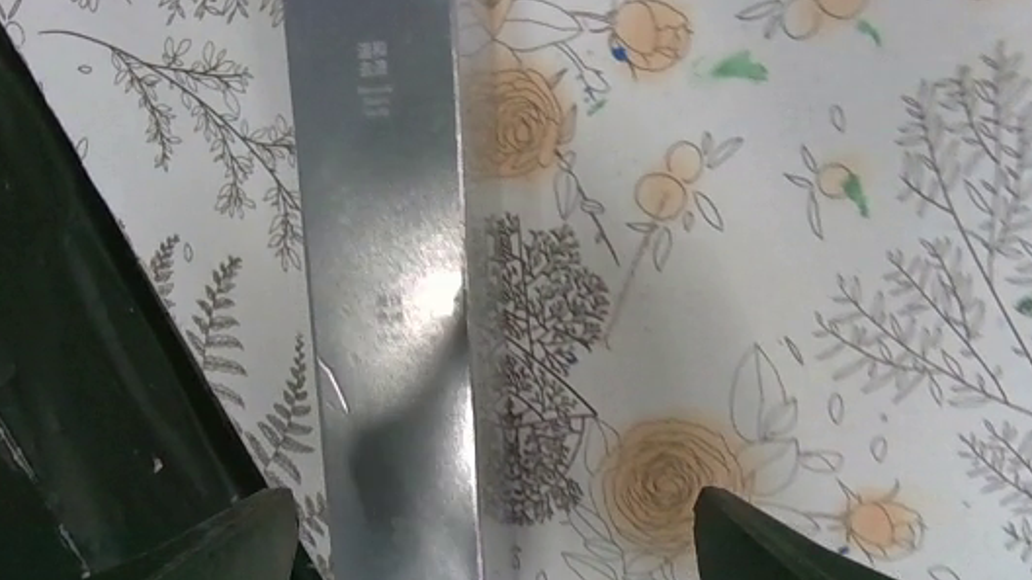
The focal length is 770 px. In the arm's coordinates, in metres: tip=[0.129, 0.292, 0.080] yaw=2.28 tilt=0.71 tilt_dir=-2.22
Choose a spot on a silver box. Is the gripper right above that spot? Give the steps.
Silver box: pixel (409, 350)
Going straight down, the gripper lands at: (539, 432)
Error right in the picture ≈ -0.022 m
Error up in the picture ≈ 0.028 m
Picture right, in the arm's axes = (cos(yaw), sin(yaw)) = (cos(2.28), sin(2.28)) = (-0.651, 0.759)
Picture up, in the arm's axes = (-sin(yaw), cos(yaw)) = (-0.759, -0.651)
Move = error right × picture right + error up × picture up = -0.022 × (-0.651, 0.759) + 0.028 × (-0.759, -0.651) = (-0.007, -0.035) m
Goal = tip + move = (0.129, 0.292) + (-0.007, -0.035) = (0.122, 0.257) m
Distance to move = √((-0.007)² + (-0.035)²) = 0.036 m
Lined up (within 0.02 m)? 0.036 ≥ 0.02, so no
